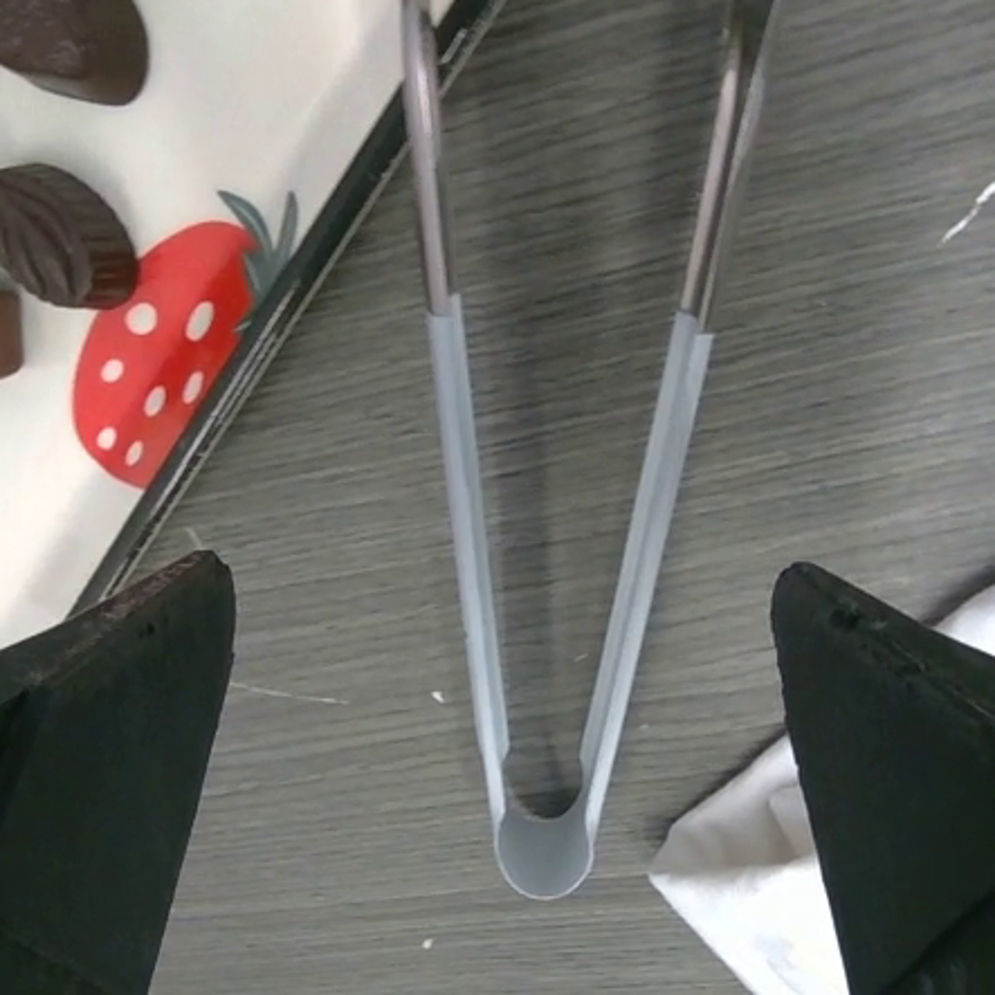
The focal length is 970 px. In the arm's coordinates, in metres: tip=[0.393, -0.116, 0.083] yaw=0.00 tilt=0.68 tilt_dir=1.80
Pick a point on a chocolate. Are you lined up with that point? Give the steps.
Chocolate: at (55, 230)
Where the gripper would land, going straight down: (561, 482)
Gap right in the picture ≈ -0.103 m
Gap up in the picture ≈ 0.054 m
Picture right, in the arm's axes = (cos(yaw), sin(yaw)) = (cos(0.00), sin(0.00)) = (1.000, 0.000)
Picture up, in the arm's axes = (-sin(yaw), cos(yaw)) = (0.000, 1.000)
Move = gap right × picture right + gap up × picture up = -0.103 × (1.000, 0.000) + 0.054 × (0.000, 1.000) = (-0.103, 0.054) m
Goal = tip + move = (0.393, -0.116) + (-0.103, 0.054) = (0.290, -0.062) m
Length of the move = √((-0.103)² + 0.054²) = 0.116 m
Lined up (within 0.02 m)? 0.116 ≥ 0.02, so no
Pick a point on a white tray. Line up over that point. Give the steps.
White tray: at (239, 77)
Where the gripper would land, going straight down: (561, 482)
Gap right in the picture ≈ -0.066 m
Gap up in the picture ≈ 0.085 m
Picture right, in the arm's axes = (cos(yaw), sin(yaw)) = (cos(0.00), sin(0.00)) = (1.000, 0.000)
Picture up, in the arm's axes = (-sin(yaw), cos(yaw)) = (0.000, 1.000)
Move = gap right × picture right + gap up × picture up = -0.066 × (1.000, 0.000) + 0.085 × (0.000, 1.000) = (-0.066, 0.085) m
Goal = tip + move = (0.393, -0.116) + (-0.066, 0.085) = (0.327, -0.031) m
Length of the move = √((-0.066)² + 0.085²) = 0.108 m
Lined up already (within 0.02 m)? 0.108 ≥ 0.02, so no
